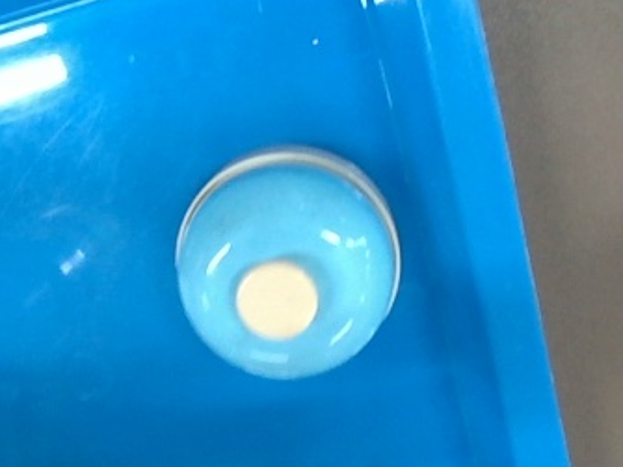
Width of the blue bell please.
Answer:
2.3in
